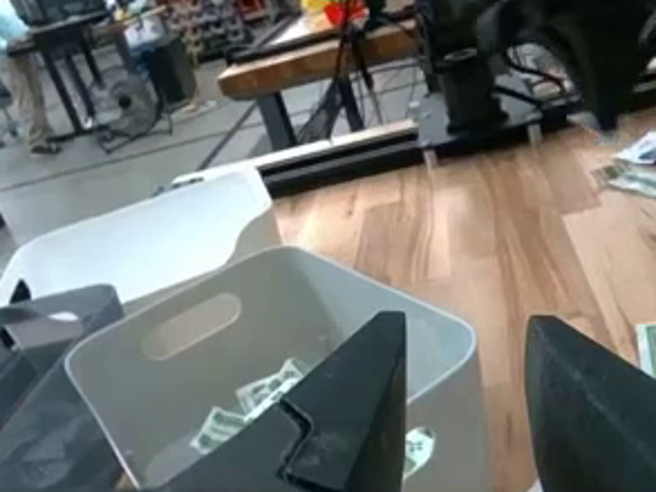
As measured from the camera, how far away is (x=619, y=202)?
0.50 meters

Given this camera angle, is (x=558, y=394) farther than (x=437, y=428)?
No

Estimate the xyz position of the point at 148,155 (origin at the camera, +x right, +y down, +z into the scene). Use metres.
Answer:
(-0.897, -0.463, 3.817)

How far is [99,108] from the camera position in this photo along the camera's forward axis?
4.55 metres

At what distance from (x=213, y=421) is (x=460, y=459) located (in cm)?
16.4

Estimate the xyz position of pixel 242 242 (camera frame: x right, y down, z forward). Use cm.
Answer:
(-5.4, -0.2, 48.9)

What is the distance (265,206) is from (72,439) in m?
0.19

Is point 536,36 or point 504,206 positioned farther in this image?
point 504,206

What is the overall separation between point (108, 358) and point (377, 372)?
1.089 feet

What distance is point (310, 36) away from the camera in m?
1.52

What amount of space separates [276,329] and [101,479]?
0.389 ft

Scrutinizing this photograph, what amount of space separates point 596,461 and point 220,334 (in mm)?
351

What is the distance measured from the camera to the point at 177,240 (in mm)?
557

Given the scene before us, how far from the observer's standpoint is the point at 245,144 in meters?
3.48

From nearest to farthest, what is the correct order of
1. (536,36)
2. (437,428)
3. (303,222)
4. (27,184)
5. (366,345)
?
(366,345)
(437,428)
(536,36)
(303,222)
(27,184)

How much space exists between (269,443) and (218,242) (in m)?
0.48

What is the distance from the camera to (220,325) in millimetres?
418

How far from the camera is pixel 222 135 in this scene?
3696mm

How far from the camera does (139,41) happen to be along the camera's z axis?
4.43m

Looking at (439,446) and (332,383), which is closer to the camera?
(332,383)

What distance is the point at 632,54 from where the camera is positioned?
416 mm

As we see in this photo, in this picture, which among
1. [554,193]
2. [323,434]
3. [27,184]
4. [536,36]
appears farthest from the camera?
[27,184]

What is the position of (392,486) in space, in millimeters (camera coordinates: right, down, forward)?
(8, 28, 85)
